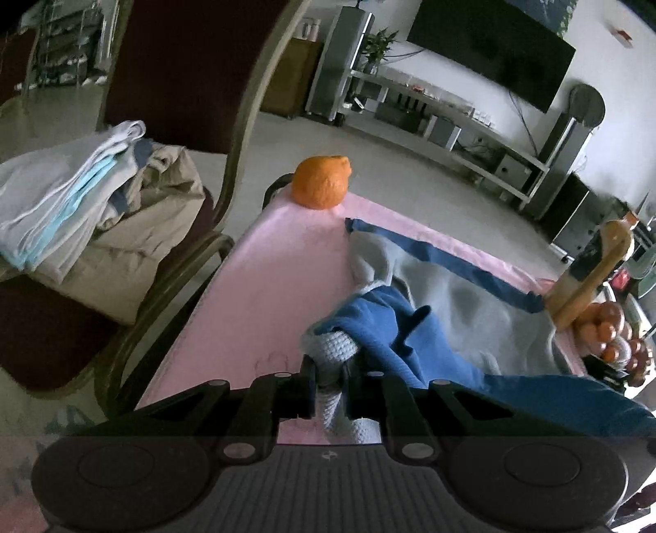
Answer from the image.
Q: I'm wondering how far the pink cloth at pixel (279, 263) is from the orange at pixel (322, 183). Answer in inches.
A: 6.4 inches
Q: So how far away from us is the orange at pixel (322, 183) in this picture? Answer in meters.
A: 0.484 meters
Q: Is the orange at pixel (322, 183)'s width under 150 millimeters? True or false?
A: True
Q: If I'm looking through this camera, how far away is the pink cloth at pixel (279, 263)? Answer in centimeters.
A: 42.0 centimeters
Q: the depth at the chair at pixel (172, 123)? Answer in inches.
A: 15.6 inches
